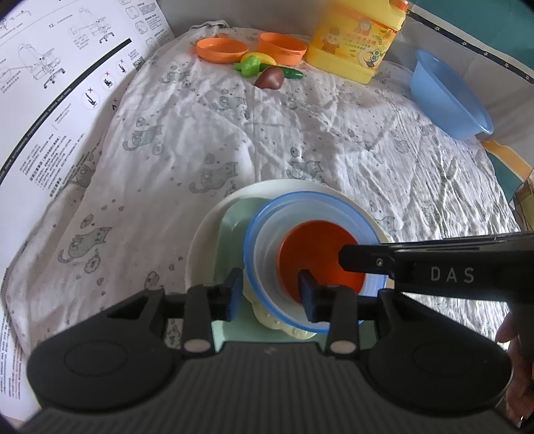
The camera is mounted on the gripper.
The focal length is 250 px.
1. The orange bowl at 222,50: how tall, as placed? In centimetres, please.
2.4
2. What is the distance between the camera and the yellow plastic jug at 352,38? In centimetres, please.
35.8
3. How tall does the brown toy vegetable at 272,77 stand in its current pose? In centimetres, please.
2.5
